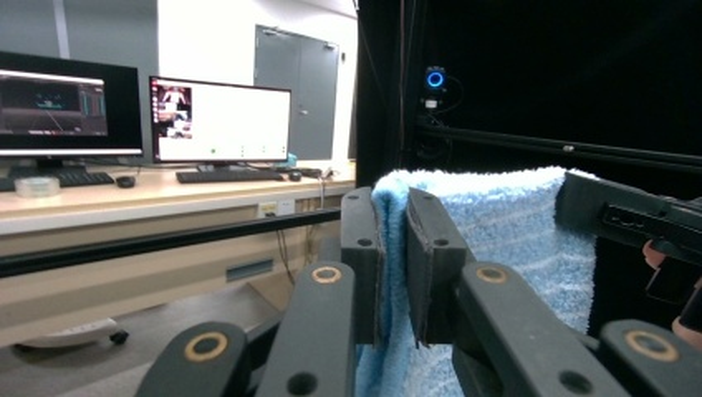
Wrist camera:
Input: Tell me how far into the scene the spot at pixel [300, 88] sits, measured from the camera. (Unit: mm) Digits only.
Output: 4691
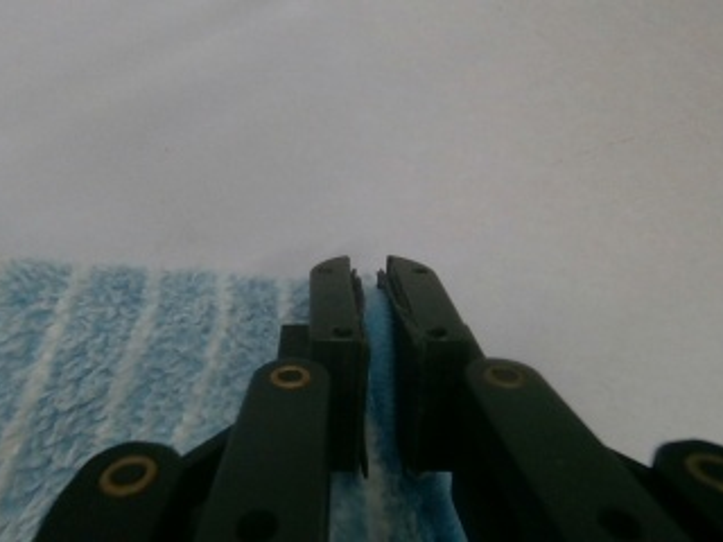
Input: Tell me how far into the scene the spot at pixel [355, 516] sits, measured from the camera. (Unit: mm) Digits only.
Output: 84
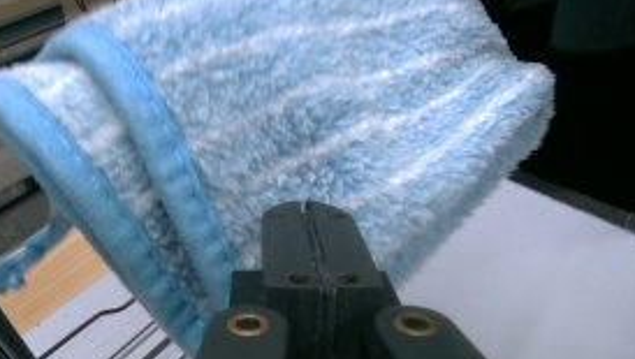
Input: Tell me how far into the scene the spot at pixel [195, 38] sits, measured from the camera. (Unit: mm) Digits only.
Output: 112
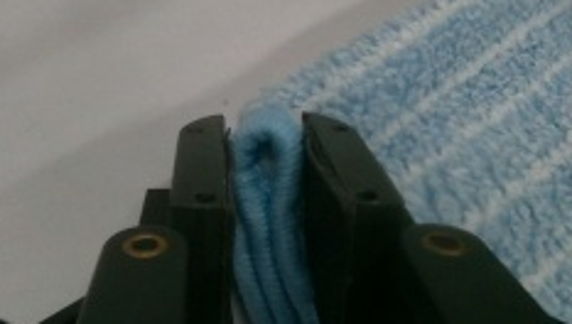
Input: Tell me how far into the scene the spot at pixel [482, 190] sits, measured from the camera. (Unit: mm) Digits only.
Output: 109
